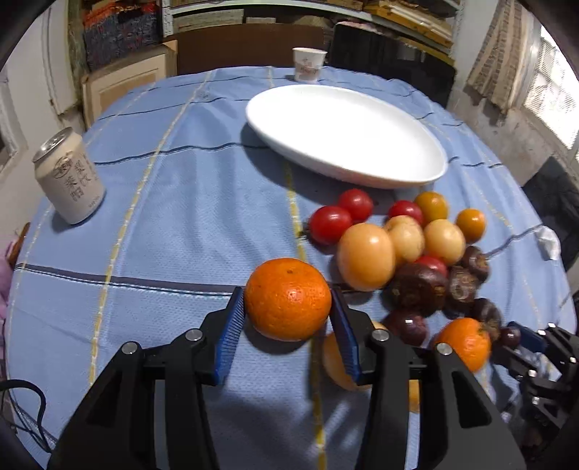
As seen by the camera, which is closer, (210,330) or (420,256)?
(210,330)

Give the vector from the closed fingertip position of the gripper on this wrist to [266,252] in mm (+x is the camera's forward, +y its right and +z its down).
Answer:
(30, -14, -25)

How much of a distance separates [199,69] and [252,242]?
4.181 ft

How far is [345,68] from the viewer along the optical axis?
0.977 meters

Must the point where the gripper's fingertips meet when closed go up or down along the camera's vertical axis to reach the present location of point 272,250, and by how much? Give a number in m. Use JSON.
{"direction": "up", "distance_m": 0.026}

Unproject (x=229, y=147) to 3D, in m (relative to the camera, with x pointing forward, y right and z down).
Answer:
(0.230, -0.064, -0.102)

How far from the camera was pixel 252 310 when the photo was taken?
0.104m

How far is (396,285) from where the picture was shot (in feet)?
0.424

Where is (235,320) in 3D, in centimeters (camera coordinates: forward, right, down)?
(9.6, -2.4, 3.8)

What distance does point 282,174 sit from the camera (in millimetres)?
210

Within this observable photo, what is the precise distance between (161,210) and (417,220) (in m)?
0.219

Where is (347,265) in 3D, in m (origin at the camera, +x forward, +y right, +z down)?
(0.130, 0.037, 0.016)

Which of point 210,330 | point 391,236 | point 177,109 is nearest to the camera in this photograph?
point 210,330

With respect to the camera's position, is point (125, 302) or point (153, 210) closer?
point (125, 302)

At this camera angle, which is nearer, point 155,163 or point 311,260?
point 311,260

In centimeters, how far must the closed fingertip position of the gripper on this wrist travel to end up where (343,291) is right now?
4.3

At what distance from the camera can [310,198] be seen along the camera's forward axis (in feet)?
0.637

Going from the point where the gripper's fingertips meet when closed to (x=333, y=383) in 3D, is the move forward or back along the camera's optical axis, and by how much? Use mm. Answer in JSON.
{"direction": "back", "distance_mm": 20}

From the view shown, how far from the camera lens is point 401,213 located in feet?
0.534

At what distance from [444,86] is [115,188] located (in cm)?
190.8

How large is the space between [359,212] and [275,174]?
92mm

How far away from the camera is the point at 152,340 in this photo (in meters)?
0.115

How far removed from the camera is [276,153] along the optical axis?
22.8cm

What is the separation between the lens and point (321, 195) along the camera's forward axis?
0.198 meters

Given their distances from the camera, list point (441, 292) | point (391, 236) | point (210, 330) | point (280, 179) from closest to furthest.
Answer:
point (210, 330) → point (441, 292) → point (391, 236) → point (280, 179)

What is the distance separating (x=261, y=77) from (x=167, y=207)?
434 mm

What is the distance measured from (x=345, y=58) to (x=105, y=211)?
53.28 inches
